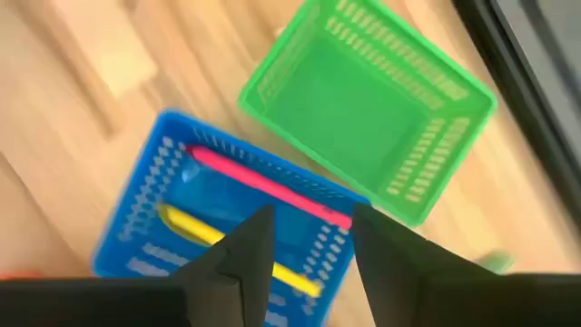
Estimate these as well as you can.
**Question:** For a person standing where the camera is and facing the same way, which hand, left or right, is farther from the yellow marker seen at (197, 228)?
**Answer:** right

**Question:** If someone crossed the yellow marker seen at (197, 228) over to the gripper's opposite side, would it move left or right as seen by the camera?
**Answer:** right

